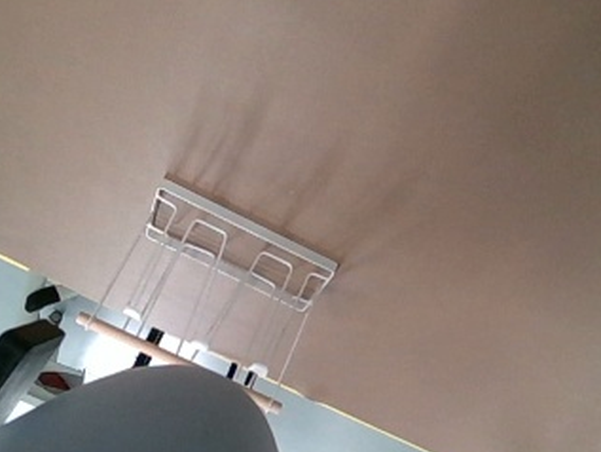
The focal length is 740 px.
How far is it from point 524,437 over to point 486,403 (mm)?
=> 116 millimeters
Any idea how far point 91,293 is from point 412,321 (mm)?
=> 596 millimeters
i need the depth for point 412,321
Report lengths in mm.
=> 944 millimeters
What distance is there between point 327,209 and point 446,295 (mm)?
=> 183 millimeters
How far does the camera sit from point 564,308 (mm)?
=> 796 millimeters
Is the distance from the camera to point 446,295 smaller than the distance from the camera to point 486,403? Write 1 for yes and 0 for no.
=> 1
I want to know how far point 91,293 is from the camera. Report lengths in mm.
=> 1267 millimeters
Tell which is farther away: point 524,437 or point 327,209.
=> point 524,437
